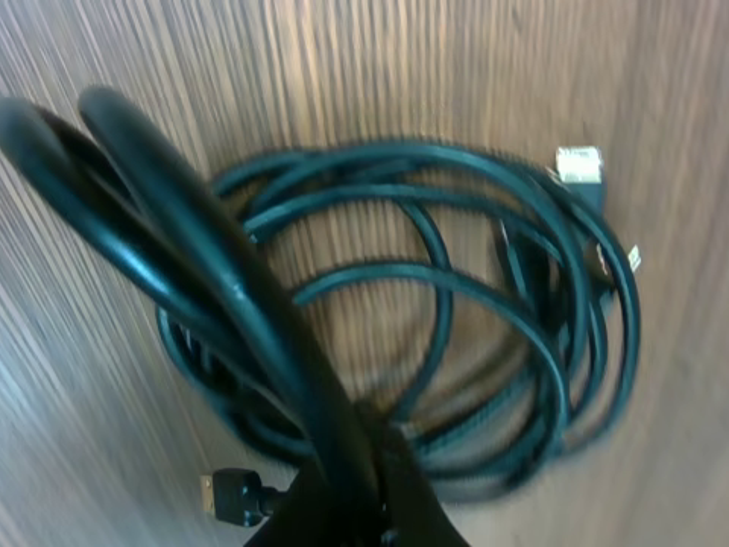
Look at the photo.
lens-to-surface at (x=565, y=512) distance - 25.8 cm.
the surface at (x=8, y=473) / the surface at (x=567, y=236) distance - 20.6 cm.
the surface at (x=567, y=236) range from camera - 14.4 cm.
sensor-to-surface at (x=269, y=181) distance - 13.5 cm.
the surface at (x=418, y=313) distance from lens - 17.4 cm.
